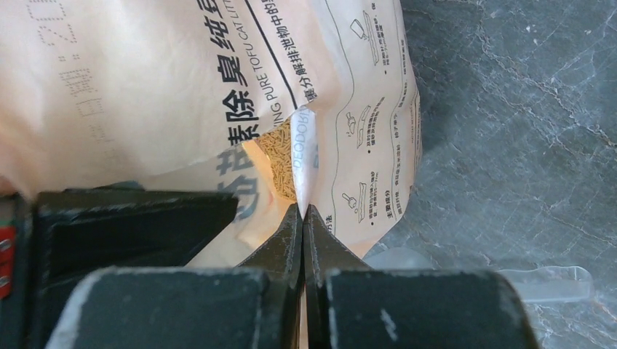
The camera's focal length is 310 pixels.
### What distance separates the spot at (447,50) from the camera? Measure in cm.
about 24.5 centimeters

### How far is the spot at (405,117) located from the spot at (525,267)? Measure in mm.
about 193 millimeters

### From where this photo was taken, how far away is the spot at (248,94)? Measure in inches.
about 5.2 inches

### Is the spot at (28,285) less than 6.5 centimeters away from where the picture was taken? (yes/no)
no

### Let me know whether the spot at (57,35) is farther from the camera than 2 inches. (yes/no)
yes

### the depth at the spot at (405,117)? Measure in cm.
about 19.2 centimeters

